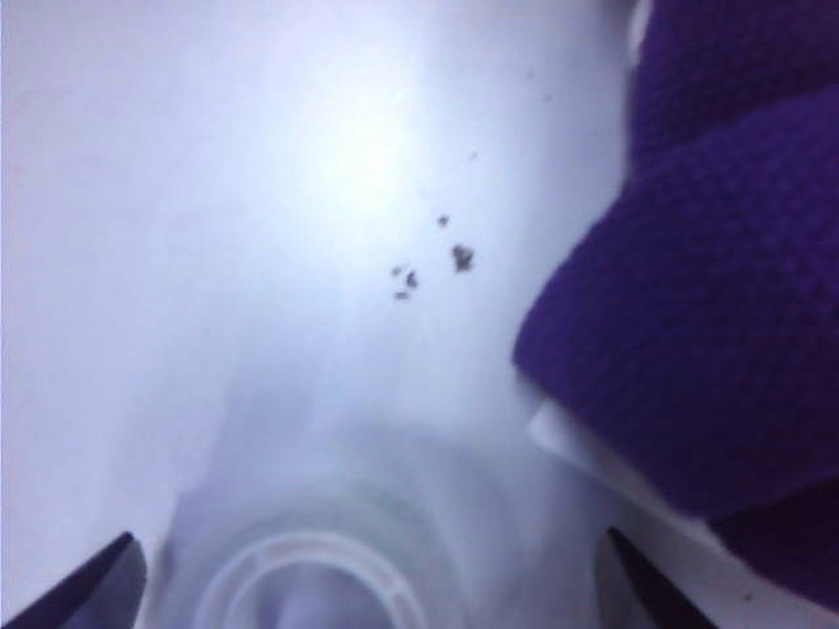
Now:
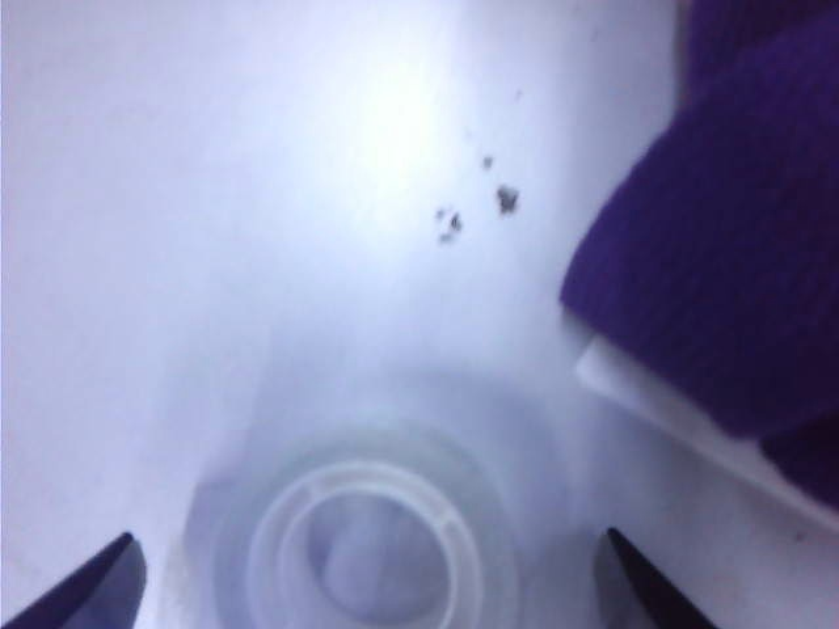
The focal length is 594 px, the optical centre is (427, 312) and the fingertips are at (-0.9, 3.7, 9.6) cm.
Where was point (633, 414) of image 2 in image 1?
[585, 473]
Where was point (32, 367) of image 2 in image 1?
out of view
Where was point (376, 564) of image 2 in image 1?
[326, 624]
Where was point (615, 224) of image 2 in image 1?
[560, 299]
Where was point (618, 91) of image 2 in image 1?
[569, 157]
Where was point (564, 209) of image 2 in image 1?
[516, 270]
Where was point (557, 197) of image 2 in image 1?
[511, 257]
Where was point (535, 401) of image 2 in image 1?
[488, 460]
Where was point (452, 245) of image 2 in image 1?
[408, 302]
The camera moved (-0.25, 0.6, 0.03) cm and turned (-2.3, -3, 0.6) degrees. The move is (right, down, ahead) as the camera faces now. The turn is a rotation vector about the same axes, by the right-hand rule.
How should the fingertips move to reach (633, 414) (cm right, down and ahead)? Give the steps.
Same point in image 1: (585, 473)
Lens distortion: small
Without the rotation = (585, 473) rotated by (2.3, 3, -0.6) degrees = (619, 448)
Shift in y = 448 − 414 = 34 px
Pixels from centre = 448 − 312 = 136 px
Depth = (focal length × move down − pixels from centre × move ahead) / shift = (594 × 0.6 − 136 × 0.03) / 34 = (356.4 − 4.08) / 34 = 352.32 / 34 = 10.4 cm
Right of the camera = (x − centre x) × depth / focal length = (633 − 427) × 10.4 / 594 = 3.6 cm
Down from the camera = (y − centre y) × depth / focal length = (414 − 312) × 10.4 / 594 = 1.8 cm
Offset = (right, down, depth) − fingertips = (3.6, 1.8, 10.4) − (-0.9, 3.7, 9.6) = (4.5, -1.9, 0.8) cm
Would the fingertips close on that exact spot? no
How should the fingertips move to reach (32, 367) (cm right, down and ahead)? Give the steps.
Same point in image 1: out of view, so can't triangulate
Estimated depth ≈ 11.6 cm
Right of the camera = (x − centre x) × depth / focal length = (32 − 427) × 11.6 / 594 = -7.7 cm
Down from the camera = (y − centre y) × depth / focal length = (367 − 312) × 11.6 / 594 = 1.1 cm
Offset = (right, down, depth) − fingertips = (-7.7, 1.1, 11.6) − (-0.9, 3.7, 9.6) = (-6.8, -2.6, 2.0) cm
Would the fingertips close on that exact spot? no
